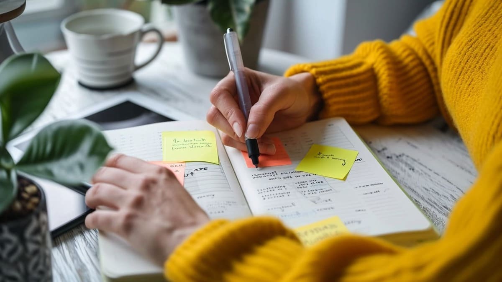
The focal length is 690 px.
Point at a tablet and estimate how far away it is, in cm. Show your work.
Location: (107, 120)
Endpoints: (48, 216), (143, 98)
Apparent size = sqrt((143 - 48)^2 + (216 - 98)^2) = 151 px
True size: about 15.0 cm
Depth = focal length * true size / apparent size = 690 * 15.0 / 151 = 68.5 cm
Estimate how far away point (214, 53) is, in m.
0.828
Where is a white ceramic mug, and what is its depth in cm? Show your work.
Location: (106, 45)
Endpoints: (67, 48), (163, 40)
Apparent size = sqrt((163 - 67)^2 + (48 - 40)^2) = 96 px
True size: about 11.3 cm
Depth = focal length * true size / apparent size = 690 * 11.3 / 96 = 81.2 cm
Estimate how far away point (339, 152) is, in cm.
65.3
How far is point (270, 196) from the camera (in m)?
0.588
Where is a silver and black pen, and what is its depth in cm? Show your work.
Location: (240, 87)
Endpoints: (229, 28), (257, 168)
Apparent size = sqrt((257 - 229)^2 + (168 - 28)^2) = 143 px
True size: about 14.0 cm
Depth = focal length * true size / apparent size = 690 * 14.0 / 143 = 67.6 cm
